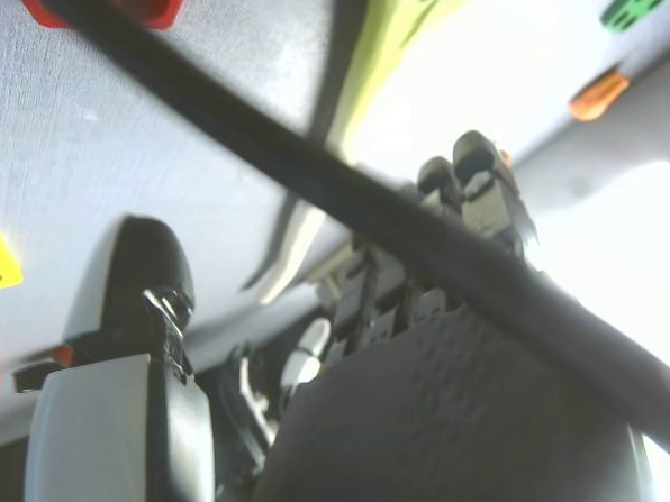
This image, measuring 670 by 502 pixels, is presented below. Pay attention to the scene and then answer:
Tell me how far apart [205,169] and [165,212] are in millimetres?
41

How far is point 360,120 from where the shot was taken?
184mm

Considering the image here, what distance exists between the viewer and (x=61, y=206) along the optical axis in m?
0.175

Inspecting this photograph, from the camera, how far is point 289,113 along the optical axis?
0.186m

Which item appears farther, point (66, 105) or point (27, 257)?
point (27, 257)

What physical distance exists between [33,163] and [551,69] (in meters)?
0.320

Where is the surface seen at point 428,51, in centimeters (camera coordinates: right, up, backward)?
(4.8, 10.3, -18.9)

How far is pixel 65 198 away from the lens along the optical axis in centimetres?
17.2

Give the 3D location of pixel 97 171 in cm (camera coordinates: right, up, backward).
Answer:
(-10.3, 3.4, -16.6)

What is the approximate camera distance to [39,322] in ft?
0.886

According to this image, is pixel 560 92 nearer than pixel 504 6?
No

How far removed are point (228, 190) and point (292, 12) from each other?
0.112 metres

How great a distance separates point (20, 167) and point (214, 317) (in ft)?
1.159

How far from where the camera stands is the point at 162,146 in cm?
16.9

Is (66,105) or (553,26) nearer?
(66,105)

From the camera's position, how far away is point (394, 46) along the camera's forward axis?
0.476 ft

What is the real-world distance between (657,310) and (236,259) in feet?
1.719

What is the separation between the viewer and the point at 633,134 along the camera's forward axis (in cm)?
39.5

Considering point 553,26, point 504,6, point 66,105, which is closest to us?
point 66,105

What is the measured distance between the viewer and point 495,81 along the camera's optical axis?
0.248 m

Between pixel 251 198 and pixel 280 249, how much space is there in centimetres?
11.8

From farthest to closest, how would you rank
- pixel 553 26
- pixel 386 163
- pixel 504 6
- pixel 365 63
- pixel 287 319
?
pixel 287 319
pixel 386 163
pixel 553 26
pixel 504 6
pixel 365 63

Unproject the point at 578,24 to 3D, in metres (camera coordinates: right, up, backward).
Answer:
(0.156, 0.146, -0.226)
